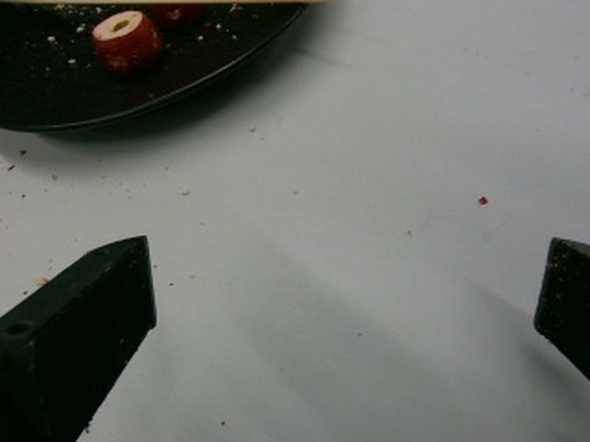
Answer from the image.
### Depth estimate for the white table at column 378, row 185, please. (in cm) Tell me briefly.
It's about 14.2 centimeters away.

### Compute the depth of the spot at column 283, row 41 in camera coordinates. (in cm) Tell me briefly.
I'd estimate 20.6 centimeters.

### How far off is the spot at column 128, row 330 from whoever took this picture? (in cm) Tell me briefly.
It's about 7.7 centimeters away.

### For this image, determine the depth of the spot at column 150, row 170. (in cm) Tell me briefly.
It's about 17.2 centimeters away.

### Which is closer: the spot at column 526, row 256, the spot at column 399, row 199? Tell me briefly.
I'd say the spot at column 526, row 256.

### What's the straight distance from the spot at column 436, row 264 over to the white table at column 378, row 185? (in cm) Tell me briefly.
About 3.6 centimeters apart.

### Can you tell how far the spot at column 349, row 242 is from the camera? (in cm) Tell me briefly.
About 13.1 centimeters.

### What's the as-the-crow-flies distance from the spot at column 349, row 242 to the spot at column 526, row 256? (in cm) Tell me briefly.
About 5.3 centimeters, straight-line.

